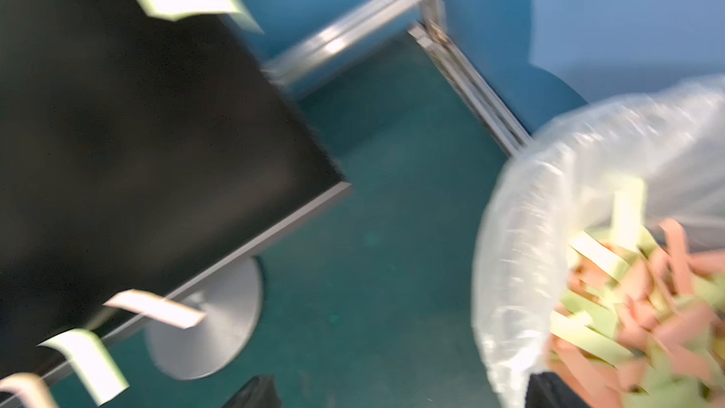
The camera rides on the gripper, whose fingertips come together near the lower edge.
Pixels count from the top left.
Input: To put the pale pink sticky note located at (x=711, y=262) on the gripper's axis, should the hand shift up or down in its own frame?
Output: Move down.
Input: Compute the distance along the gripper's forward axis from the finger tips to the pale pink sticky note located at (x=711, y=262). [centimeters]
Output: 17.6 centimetres from the fingertips.
